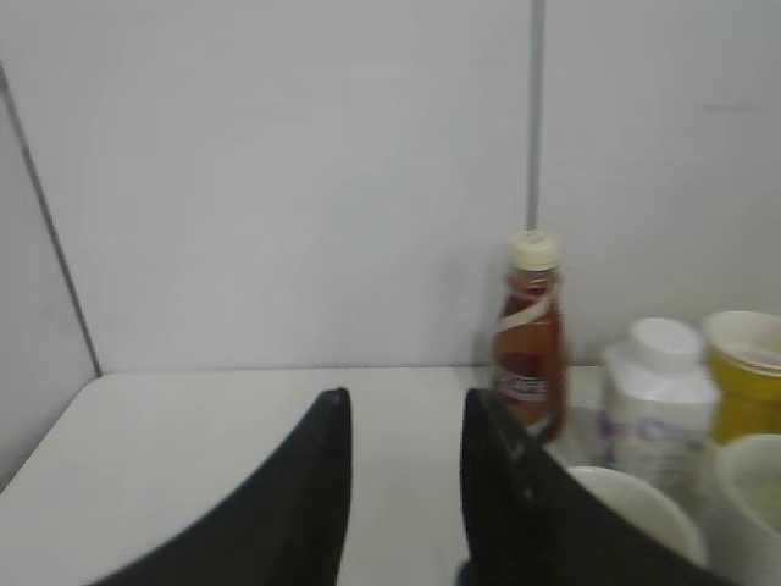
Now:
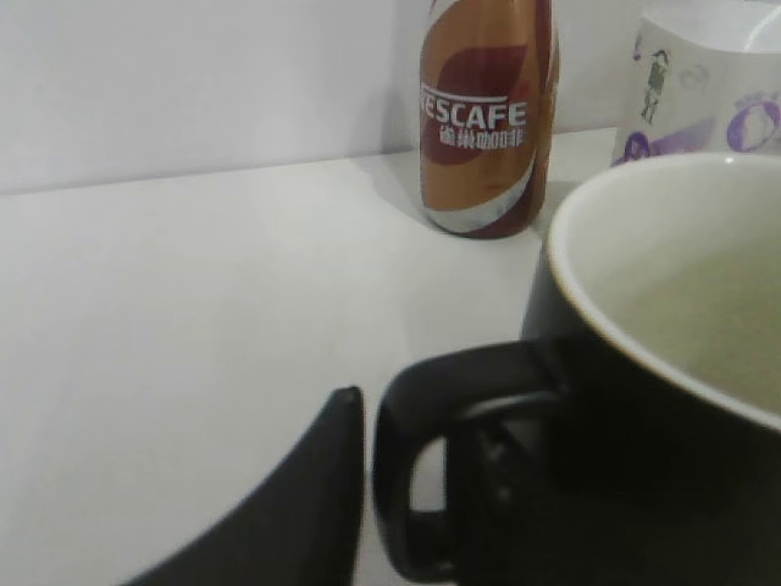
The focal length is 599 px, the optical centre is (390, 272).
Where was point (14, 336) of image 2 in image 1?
hidden
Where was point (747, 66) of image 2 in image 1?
[645, 405]
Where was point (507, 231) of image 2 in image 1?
[541, 441]
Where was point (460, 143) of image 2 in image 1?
[510, 395]
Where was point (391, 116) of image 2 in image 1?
[478, 345]
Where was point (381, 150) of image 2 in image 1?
[470, 364]
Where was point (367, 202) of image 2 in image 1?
[457, 406]
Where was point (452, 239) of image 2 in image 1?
hidden
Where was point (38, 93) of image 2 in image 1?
[281, 321]
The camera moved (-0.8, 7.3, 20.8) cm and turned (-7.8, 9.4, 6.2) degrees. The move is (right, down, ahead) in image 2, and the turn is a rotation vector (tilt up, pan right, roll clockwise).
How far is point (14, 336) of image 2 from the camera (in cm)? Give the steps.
In image 1: hidden, so can't triangulate
Depth: about 21.9 cm
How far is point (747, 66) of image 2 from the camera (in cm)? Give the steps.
In image 1: (645, 405)
Lens distortion: small
Without the rotation = (645, 405) rotated by (7.8, -9.4, -6.2) degrees = (540, 296)
Parallax in y = 296 - 66 = 230 px
Pixels from centre = 296 - 272 = 24 px
Depth = (focal length * move down - pixels from centre * move ahead) / parallax = (599 * 7.3 - 24 * 20.8) / 230 = (4372.7 - 499.2) / 230 = 3873.5 / 230 = 16.8 cm
